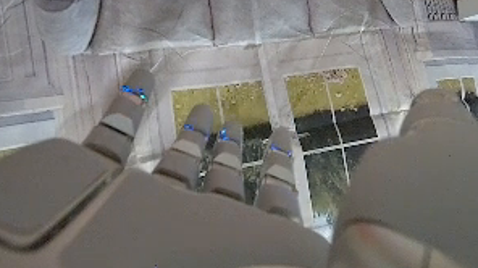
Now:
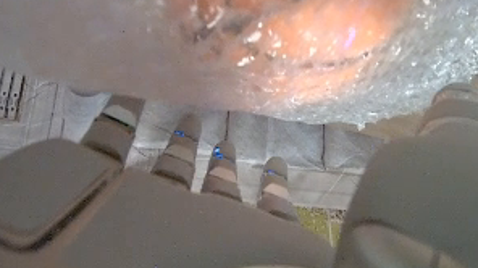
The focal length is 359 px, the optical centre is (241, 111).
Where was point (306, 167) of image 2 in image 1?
[295, 37]
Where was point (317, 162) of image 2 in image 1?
[305, 30]
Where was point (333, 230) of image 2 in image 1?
[330, 89]
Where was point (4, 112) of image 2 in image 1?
out of view
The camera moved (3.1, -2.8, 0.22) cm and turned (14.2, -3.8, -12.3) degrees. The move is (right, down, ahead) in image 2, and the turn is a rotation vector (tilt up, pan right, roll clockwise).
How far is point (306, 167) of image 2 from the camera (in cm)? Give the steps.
Match in image 1: (295, 37)
Lens distortion: small, but non-square pixels can throw off triangulation
Depth by eye ≈ 62.7 cm
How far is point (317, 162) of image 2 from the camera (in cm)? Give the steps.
Match in image 1: (305, 30)
Lens distortion: small, but non-square pixels can throw off triangulation
Depth by eye ≈ 63.8 cm
